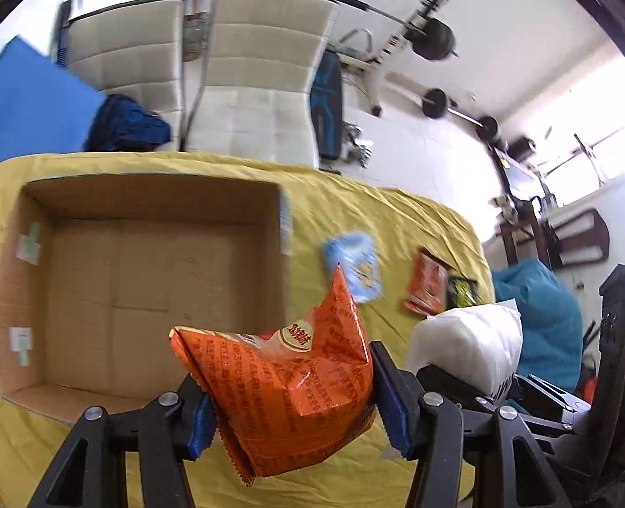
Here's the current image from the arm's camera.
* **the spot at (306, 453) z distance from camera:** 8.2 cm
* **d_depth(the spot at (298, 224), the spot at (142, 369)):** 11.7 cm
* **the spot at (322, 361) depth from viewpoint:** 9.3 cm
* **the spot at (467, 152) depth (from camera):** 201.1 cm
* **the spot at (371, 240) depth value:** 40.1 cm
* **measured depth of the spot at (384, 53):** 153.5 cm
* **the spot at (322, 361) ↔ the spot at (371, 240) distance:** 32.5 cm
